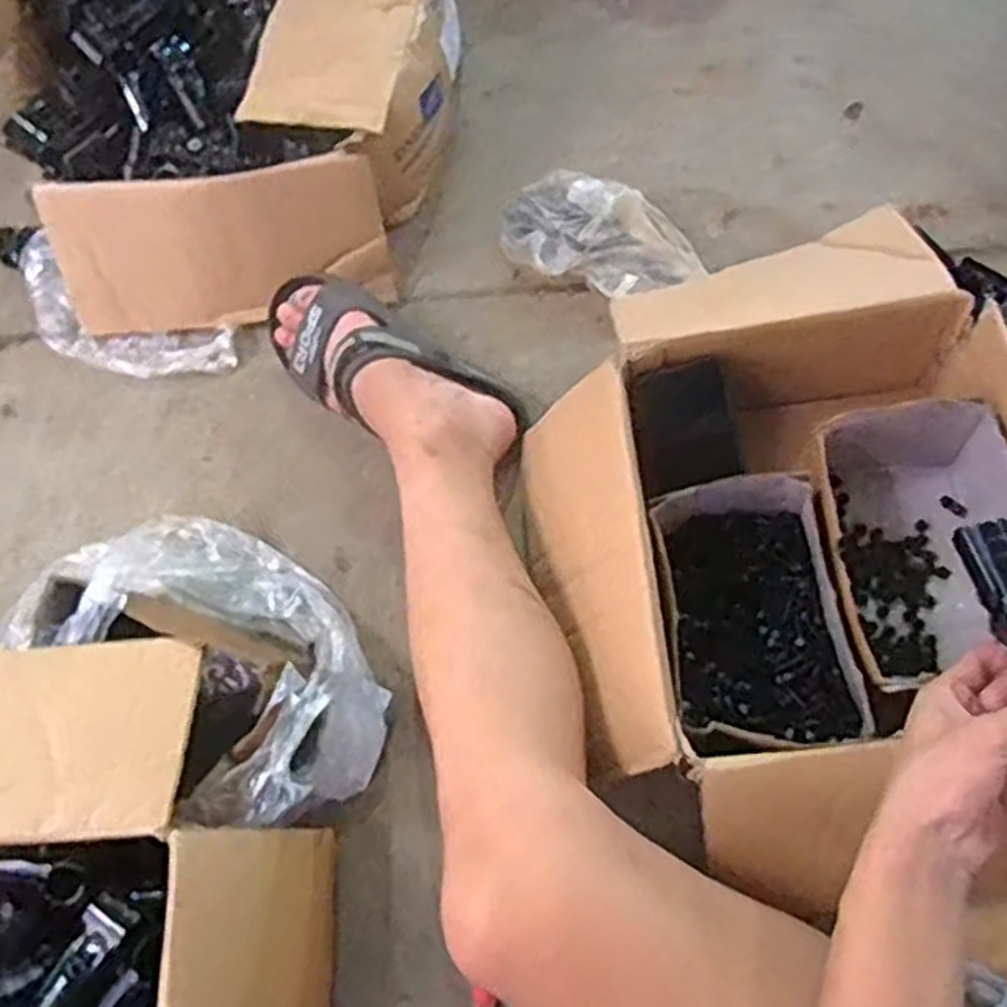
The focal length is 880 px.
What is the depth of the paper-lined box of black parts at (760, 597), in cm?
66.0
